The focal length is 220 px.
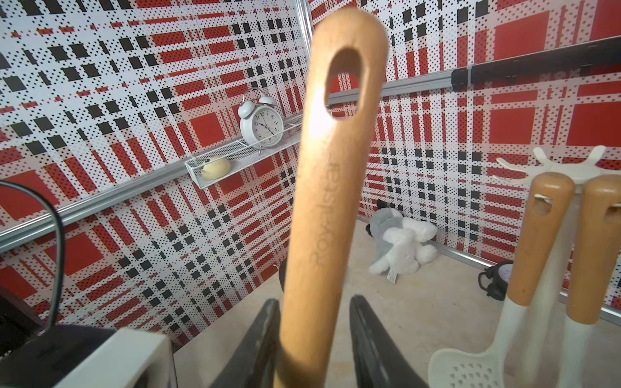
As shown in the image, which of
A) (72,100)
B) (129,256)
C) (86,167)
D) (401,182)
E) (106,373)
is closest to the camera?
(106,373)

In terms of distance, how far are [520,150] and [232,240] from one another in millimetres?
771

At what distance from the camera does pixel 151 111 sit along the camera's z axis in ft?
1.697

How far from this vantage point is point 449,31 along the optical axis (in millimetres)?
446

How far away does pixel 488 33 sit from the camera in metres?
0.403

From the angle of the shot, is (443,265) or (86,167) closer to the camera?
(86,167)

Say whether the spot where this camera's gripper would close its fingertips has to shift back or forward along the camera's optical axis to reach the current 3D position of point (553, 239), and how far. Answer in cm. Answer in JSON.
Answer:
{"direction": "forward", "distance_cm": 7.7}

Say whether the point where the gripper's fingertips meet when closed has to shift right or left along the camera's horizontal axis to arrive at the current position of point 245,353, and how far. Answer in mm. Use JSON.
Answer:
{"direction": "left", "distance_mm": 20}

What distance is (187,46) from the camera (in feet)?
1.763

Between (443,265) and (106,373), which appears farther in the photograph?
(443,265)

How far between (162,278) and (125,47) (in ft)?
1.739

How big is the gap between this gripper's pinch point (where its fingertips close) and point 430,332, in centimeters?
52.1

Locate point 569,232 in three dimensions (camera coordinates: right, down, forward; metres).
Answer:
(0.205, 0.031, 0.173)

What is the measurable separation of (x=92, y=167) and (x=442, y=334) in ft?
2.729

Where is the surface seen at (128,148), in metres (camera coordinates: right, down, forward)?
(-0.428, -0.092, 0.504)

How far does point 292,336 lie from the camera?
0.069m

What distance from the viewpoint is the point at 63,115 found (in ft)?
1.426

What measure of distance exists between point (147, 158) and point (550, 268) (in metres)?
0.713

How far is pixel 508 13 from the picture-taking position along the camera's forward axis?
14.70 inches

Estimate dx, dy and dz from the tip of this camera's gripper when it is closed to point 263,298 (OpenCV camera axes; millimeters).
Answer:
(-154, 262, 583)

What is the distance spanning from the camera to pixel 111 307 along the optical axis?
1.765 feet

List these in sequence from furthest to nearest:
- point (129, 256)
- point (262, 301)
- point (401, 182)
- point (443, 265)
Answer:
point (401, 182) → point (262, 301) → point (443, 265) → point (129, 256)

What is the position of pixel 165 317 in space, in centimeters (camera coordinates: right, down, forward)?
(-42.0, 33.6, 61.9)

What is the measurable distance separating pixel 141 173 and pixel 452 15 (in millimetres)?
754

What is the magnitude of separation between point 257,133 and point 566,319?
60.4 centimetres

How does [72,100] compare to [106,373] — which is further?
[72,100]

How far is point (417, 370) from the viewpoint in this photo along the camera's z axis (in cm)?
42.7
